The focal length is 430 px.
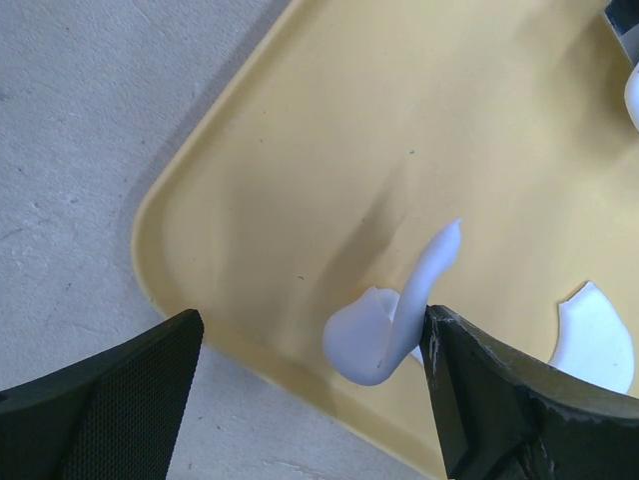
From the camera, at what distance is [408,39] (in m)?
0.154

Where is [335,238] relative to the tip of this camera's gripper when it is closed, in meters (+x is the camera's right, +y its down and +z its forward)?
(0.008, -0.026, 0.020)

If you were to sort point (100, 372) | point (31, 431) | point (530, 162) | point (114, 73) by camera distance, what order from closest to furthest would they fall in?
1. point (31, 431)
2. point (100, 372)
3. point (114, 73)
4. point (530, 162)

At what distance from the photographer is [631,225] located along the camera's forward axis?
186 mm

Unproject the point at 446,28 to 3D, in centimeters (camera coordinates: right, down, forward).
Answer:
(4.7, -7.8, 15.5)

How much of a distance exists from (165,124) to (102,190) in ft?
0.105

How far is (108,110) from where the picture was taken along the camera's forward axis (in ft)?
0.485

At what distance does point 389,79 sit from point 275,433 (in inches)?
6.02

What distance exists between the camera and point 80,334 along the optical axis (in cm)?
16.4

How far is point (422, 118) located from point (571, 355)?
0.132 meters

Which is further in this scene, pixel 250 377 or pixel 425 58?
pixel 250 377

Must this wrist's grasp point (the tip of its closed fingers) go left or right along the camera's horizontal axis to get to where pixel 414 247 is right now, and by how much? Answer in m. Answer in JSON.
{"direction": "right", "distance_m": 0.040}

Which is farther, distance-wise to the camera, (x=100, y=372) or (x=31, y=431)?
(x=100, y=372)

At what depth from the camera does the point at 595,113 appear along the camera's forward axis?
0.171m

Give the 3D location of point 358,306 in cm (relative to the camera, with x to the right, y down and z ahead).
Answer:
(1.5, 2.5, 16.1)

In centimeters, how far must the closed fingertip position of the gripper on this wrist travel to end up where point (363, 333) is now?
1.8

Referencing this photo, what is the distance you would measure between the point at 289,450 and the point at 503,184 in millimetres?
147

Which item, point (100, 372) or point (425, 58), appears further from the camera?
point (425, 58)

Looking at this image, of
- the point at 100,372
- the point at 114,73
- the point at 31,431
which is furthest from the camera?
the point at 114,73

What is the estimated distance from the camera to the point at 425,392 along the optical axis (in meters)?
0.190

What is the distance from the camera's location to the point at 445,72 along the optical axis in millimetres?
159

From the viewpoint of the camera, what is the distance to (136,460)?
0.334 feet

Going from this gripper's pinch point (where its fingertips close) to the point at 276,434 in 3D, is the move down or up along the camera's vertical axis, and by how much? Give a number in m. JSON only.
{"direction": "down", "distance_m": 0.059}

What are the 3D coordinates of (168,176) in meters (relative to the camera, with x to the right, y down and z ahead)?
(-0.053, -0.022, 0.154)

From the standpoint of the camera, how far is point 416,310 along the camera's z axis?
5.48 inches

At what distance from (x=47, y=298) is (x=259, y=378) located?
0.085 metres
